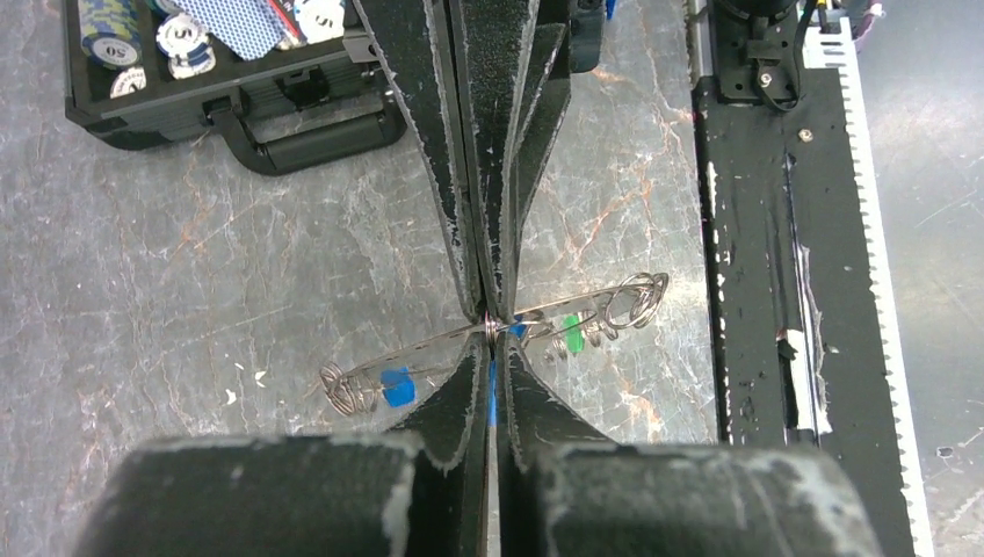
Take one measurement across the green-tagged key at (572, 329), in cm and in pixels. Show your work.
True span ≈ 2.7 cm
Edge pixels: (570, 316), (577, 352)
Span in the image = √((577 − 570)² + (352 − 316)²) = 37 px
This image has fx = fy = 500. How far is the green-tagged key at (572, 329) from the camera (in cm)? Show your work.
Depth = focal length × true span / span in the image = 500 × 2.7 / 37 = 36.5 cm
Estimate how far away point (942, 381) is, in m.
0.35
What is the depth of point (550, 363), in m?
0.36
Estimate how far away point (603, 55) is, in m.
0.42
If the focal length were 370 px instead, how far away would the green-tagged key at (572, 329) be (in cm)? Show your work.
Depth = focal length × true span / span in the image = 370 × 2.7 / 37 = 27.0 cm
